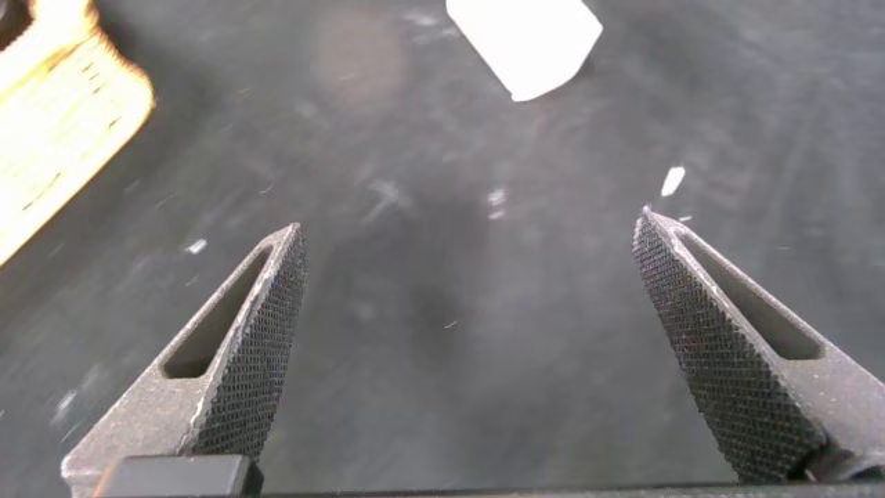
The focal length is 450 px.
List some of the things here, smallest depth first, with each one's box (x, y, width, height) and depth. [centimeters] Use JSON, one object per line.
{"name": "small white fragment", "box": [51, 390, 26, 35], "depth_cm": 18.6}
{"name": "yellow wooden object", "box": [0, 0, 153, 264], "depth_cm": 19.0}
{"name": "white plastic object", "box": [447, 0, 156, 102], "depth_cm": 24.1}
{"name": "small white fragment", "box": [661, 166, 25, 30], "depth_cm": 26.3}

